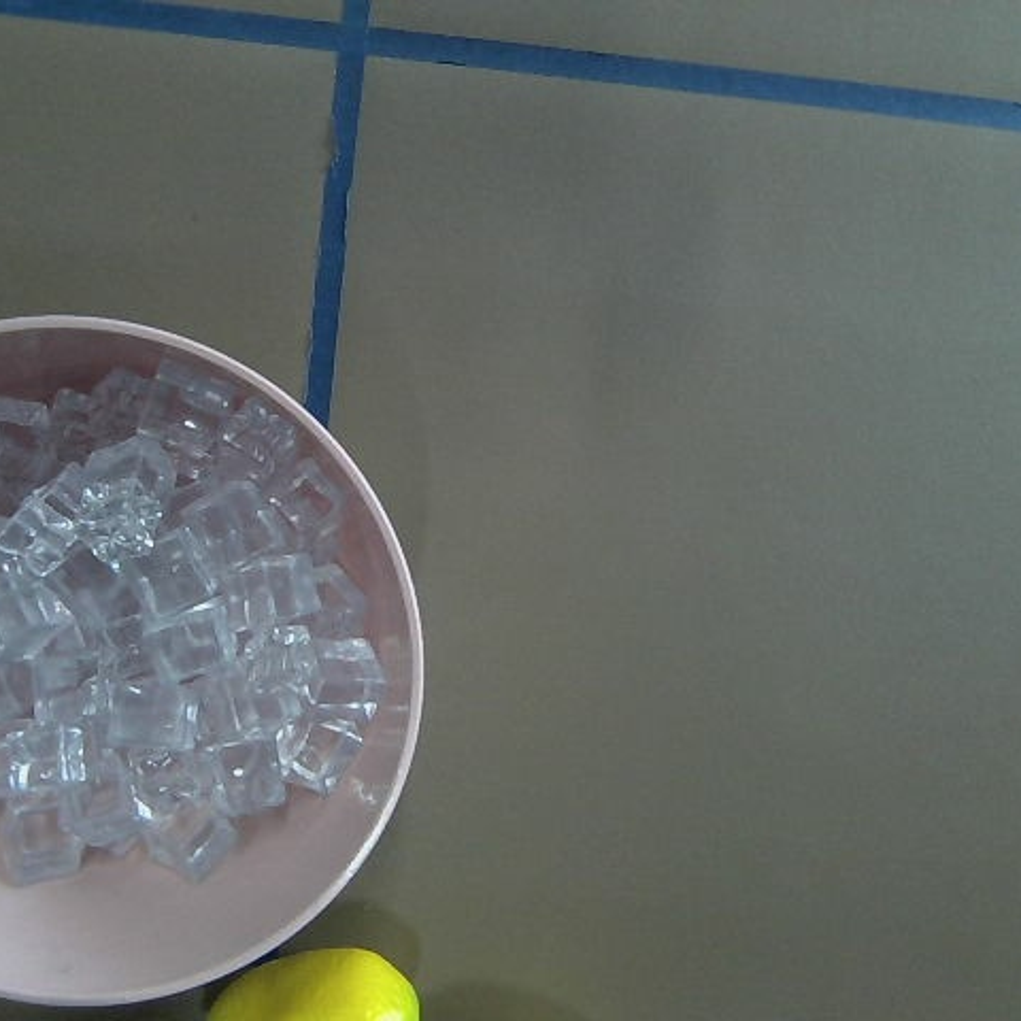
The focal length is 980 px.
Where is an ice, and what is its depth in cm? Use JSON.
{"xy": [41, 851], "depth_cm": 33.6}
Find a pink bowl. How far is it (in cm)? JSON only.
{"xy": [122, 934], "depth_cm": 31.7}
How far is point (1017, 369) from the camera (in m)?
0.374
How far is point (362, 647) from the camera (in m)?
0.329
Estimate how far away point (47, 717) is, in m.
0.325
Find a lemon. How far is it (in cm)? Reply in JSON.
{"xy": [347, 983], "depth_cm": 35.9}
